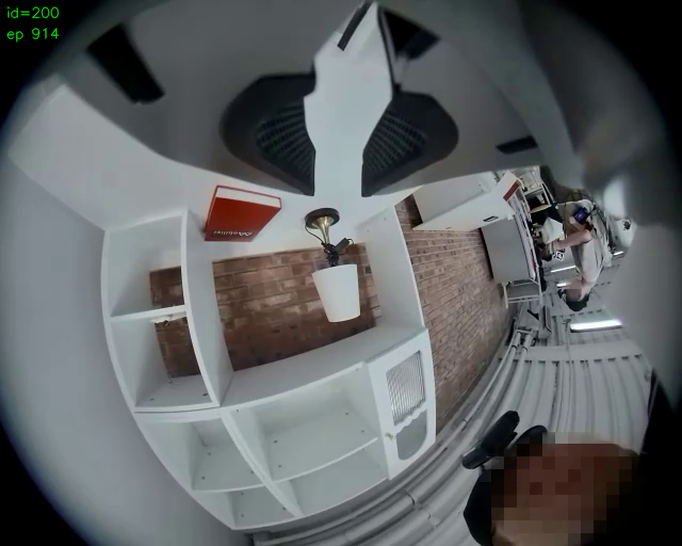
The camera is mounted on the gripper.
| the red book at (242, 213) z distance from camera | 37.9 centimetres |
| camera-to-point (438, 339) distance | 106.9 centimetres |
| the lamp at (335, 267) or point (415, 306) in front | the lamp at (335, 267) |
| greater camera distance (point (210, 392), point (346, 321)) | point (346, 321) |
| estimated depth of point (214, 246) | 51.0 centimetres |
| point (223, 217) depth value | 36.1 centimetres |
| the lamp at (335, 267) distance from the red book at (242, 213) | 30.3 centimetres |
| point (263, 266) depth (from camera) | 66.4 centimetres |
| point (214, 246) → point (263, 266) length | 21.5 centimetres |
